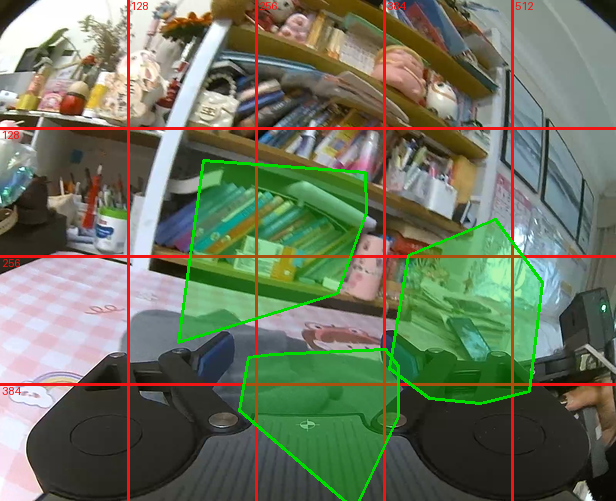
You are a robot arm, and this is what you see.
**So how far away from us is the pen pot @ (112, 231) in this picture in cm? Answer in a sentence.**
From the viewpoint of this photo, the pen pot @ (112, 231) is 55.2 centimeters away.

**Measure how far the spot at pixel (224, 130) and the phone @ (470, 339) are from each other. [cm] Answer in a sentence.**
The vector from the spot at pixel (224, 130) to the phone @ (470, 339) has a length of 72.5 centimeters.

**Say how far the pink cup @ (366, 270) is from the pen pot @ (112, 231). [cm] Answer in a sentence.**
The estimated distance from the pen pot @ (112, 231) to the pink cup @ (366, 270) is 63.6 centimeters.

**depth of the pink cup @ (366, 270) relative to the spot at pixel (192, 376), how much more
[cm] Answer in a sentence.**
Subtracting the depth of the spot at pixel (192, 376) from that of the pink cup @ (366, 270) gives 65.5 centimeters.

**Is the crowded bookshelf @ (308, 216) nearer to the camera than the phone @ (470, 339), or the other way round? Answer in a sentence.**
When the phone @ (470, 339) and the crowded bookshelf @ (308, 216) are compared by distance to the camera, the closer is the phone.

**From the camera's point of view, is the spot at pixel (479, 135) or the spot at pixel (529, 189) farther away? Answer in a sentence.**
Given the spot at pixel (529, 189) and the spot at pixel (479, 135), the farther one from the lens is the spot at pixel (529, 189).

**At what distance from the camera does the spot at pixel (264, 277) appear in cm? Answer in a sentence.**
Along the camera's viewing axis, the spot at pixel (264, 277) is 66.2 centimeters out.

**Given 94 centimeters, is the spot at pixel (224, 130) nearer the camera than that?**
yes

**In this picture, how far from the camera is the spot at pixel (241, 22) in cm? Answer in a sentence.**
The spot at pixel (241, 22) appears at a camera distance of 49.7 centimeters.

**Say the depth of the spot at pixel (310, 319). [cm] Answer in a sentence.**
The spot at pixel (310, 319) is at a depth of 58.0 centimeters.

